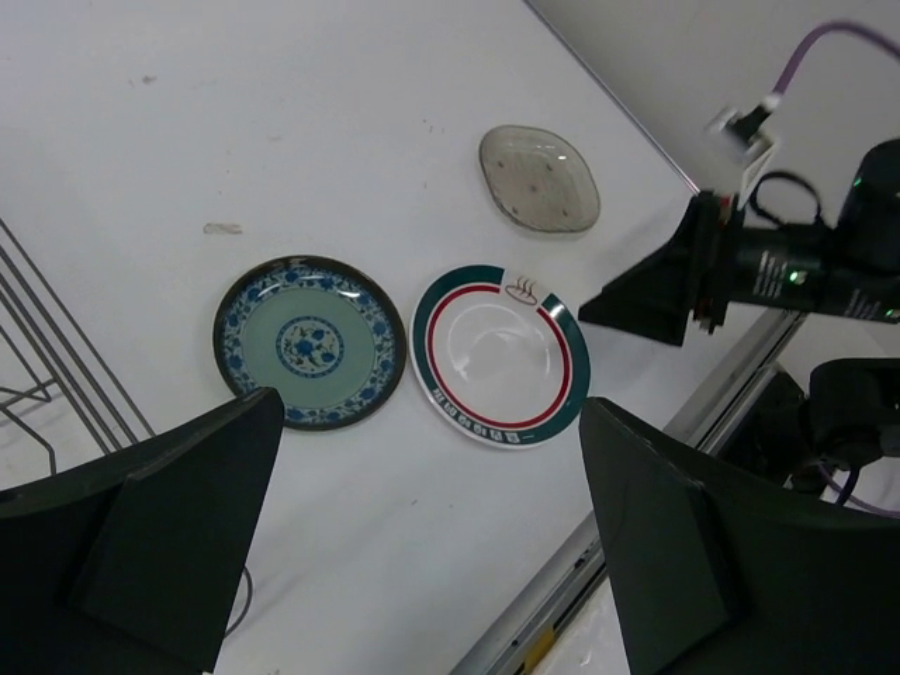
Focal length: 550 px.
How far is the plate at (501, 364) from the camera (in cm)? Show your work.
Real span ≈ 17.6 cm
Edge pixels: (456, 269), (543, 441)
Apparent span = √((543 − 456)² + (441 − 269)²) = 193 px
Distance from the camera = focal length × real span ÷ apparent span = 550 × 17.6 ÷ 193 = 50.2 cm
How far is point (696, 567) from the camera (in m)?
0.078
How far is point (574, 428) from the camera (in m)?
0.511
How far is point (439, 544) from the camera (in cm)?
42.5
